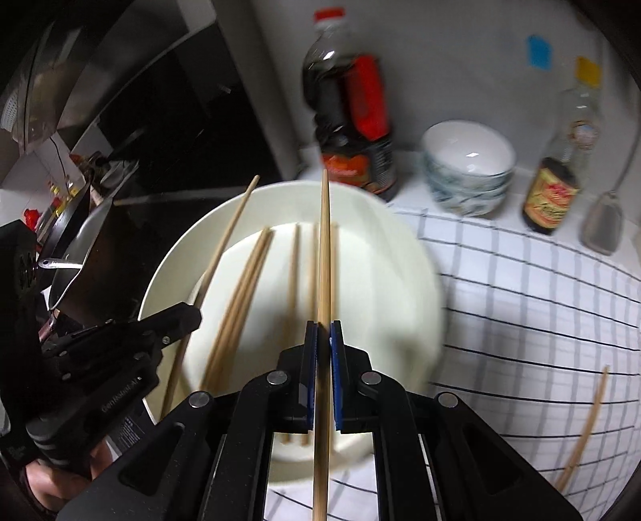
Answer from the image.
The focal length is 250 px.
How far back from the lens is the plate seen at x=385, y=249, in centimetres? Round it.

24cm.

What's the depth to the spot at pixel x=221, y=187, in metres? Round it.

0.42m.

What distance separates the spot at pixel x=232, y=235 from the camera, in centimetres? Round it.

30cm.

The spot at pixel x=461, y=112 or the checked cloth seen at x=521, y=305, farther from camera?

The spot at pixel x=461, y=112.

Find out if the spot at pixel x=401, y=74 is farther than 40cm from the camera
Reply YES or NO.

NO.

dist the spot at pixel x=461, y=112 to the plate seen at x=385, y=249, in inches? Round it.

9in.

